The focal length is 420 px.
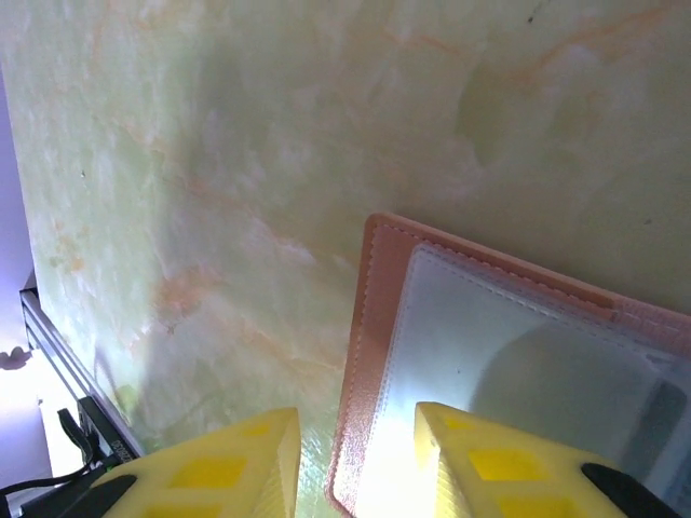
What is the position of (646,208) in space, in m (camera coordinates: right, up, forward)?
(0.053, 0.009, 0.074)

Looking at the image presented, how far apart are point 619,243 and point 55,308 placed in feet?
1.520

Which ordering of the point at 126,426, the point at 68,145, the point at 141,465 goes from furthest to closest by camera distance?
the point at 126,426 > the point at 68,145 > the point at 141,465

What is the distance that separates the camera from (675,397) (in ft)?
0.227

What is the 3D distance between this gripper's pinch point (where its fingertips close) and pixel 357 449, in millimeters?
50

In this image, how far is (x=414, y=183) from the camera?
105 mm

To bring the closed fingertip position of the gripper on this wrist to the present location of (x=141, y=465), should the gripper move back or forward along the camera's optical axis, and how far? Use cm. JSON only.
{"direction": "back", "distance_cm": 2.5}

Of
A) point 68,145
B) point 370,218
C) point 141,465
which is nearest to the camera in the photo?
point 141,465

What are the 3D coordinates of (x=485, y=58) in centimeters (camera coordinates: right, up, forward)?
(2.9, 4.2, 8.7)

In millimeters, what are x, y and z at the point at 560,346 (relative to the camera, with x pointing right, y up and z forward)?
(42, -17, 83)

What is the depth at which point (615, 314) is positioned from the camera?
0.246ft

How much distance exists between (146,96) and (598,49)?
186mm

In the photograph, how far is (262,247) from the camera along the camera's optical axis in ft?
0.501

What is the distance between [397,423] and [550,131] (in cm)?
8.6

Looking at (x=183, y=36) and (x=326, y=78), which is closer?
(x=326, y=78)

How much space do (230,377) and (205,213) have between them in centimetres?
7.4

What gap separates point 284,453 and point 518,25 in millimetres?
94

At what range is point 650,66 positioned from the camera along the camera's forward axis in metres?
0.070

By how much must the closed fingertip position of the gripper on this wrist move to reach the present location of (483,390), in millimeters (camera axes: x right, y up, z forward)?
(30, 6, 5)

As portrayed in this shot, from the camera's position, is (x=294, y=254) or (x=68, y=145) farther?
(x=68, y=145)

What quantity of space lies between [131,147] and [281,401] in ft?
0.492

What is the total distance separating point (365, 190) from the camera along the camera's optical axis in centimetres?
11.6

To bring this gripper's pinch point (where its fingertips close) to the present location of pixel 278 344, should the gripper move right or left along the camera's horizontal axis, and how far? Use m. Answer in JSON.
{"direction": "left", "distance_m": 0.028}

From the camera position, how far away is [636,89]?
71 mm

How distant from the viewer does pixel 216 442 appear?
0.074 meters

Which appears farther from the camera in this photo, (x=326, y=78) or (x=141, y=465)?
(x=326, y=78)

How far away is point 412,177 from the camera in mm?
105
